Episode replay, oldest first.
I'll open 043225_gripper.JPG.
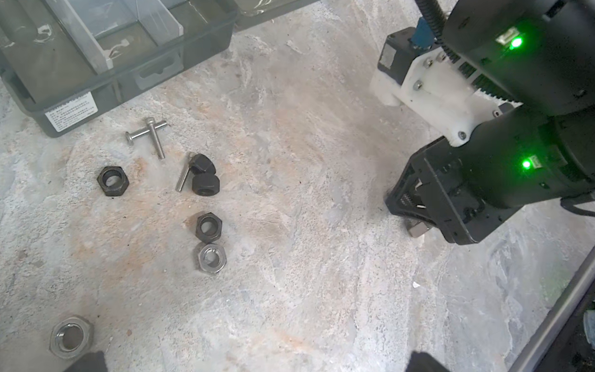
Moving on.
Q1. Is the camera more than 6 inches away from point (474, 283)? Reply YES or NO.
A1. YES

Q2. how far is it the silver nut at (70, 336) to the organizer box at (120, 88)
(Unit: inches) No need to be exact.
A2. 7

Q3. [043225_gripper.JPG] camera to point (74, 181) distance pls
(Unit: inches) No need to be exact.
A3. 9

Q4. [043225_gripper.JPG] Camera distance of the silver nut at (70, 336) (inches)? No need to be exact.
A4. 8

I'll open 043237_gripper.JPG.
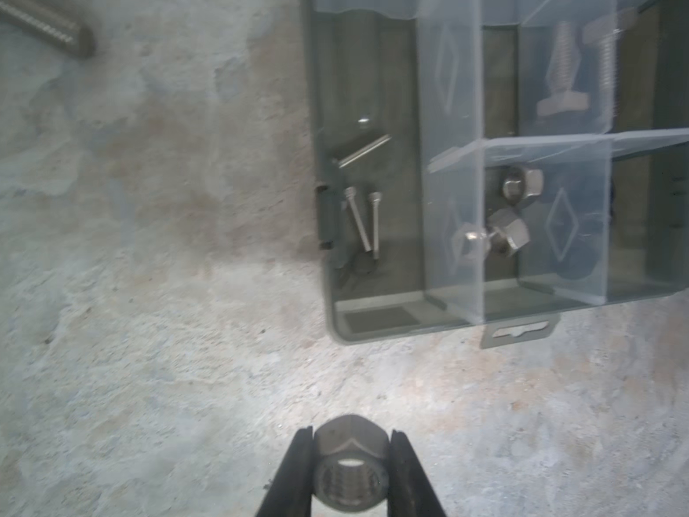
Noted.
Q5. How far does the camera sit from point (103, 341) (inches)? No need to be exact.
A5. 6

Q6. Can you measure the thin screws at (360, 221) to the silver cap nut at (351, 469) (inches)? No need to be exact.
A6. 5

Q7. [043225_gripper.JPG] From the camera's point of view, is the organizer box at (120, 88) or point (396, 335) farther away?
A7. point (396, 335)

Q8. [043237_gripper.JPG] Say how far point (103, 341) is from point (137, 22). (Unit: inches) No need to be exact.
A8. 6

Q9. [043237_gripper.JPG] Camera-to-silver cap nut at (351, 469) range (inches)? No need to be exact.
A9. 3

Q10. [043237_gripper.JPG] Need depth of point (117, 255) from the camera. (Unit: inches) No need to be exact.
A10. 6

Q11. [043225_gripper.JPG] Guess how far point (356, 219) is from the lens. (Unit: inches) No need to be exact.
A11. 12

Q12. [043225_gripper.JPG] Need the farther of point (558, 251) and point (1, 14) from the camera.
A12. point (558, 251)

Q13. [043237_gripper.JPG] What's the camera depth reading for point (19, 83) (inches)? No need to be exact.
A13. 6

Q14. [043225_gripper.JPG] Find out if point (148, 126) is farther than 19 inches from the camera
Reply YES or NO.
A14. NO

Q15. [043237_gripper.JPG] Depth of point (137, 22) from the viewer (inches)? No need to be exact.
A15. 6

